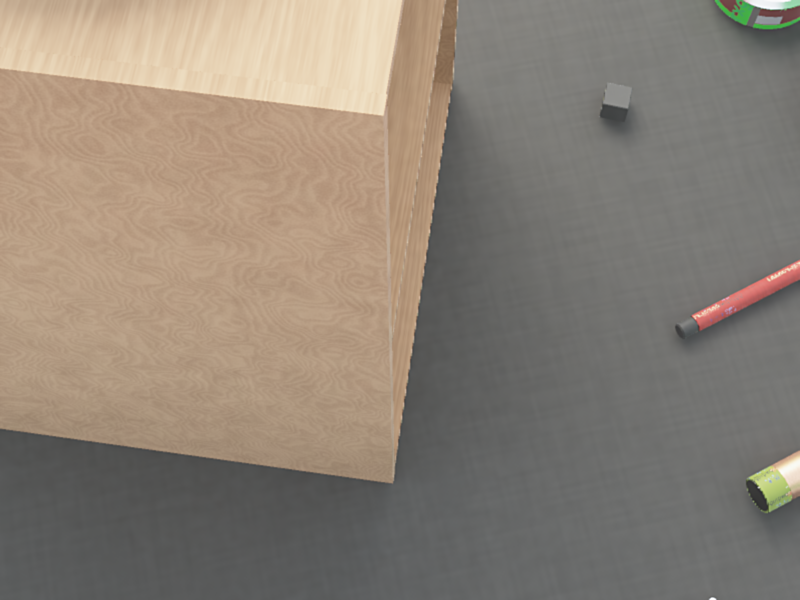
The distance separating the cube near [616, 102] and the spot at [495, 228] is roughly 13.5 centimetres.
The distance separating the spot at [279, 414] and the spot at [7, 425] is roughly 22.8 centimetres.
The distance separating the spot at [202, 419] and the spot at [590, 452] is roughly 27.0 centimetres.
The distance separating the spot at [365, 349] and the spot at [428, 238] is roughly 30.6 centimetres.
